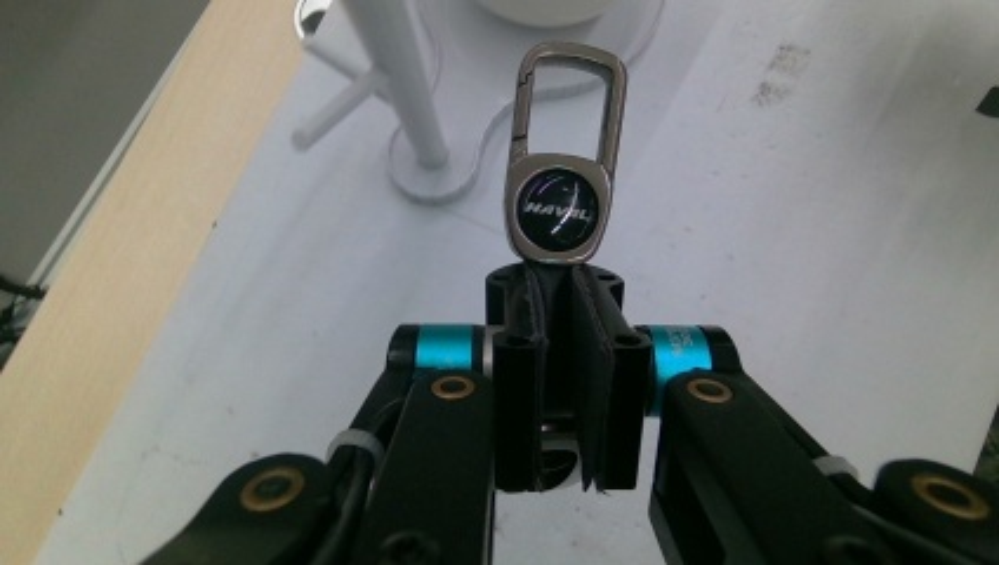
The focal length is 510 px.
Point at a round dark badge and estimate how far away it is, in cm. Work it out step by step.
Position in the image: (557, 205)
Edges: (517, 210), (597, 210)
Size in pixels = 597 − 517 = 80 px
Physical size ≈ 1.8 cm
Distance = focal length × physical size ÷ size in pixels = 510 × 1.8 ÷ 80 = 11.5 cm
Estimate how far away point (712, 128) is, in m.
0.345
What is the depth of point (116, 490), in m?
0.312
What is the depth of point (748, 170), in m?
0.341
